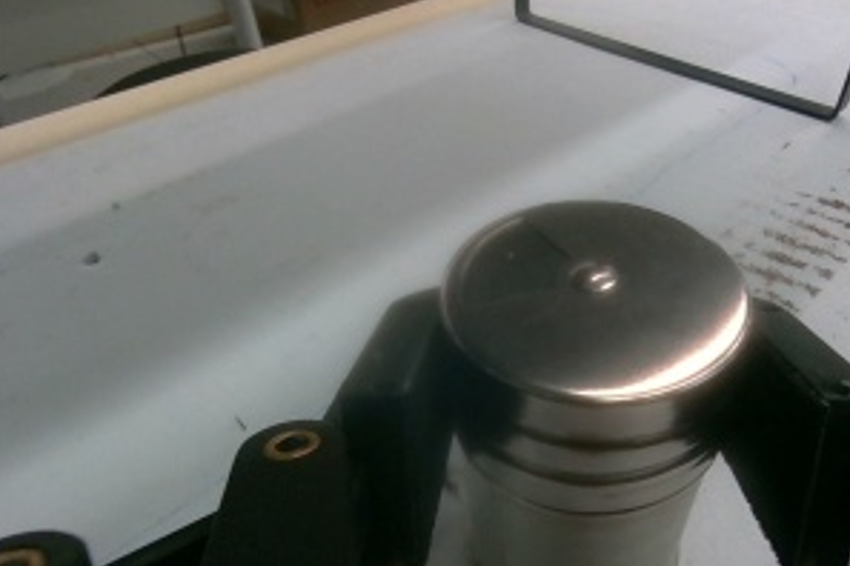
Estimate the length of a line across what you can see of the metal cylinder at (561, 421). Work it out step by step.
Actual span ≈ 2.9 cm
Endpoints: (458, 396), (711, 458)
Span in the image = √((711 - 458)² + (458 - 396)²) = 260 px
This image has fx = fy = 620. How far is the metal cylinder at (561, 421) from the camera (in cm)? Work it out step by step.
Depth = focal length × actual span / span in the image = 620 × 2.9 / 260 = 6.9 cm
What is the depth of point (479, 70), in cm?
32.5
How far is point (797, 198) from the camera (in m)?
0.238
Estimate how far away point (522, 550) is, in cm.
8.0
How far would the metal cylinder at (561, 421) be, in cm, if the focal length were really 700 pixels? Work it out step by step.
Depth = focal length × actual span / span in the image = 700 × 2.9 / 260 = 7.8 cm
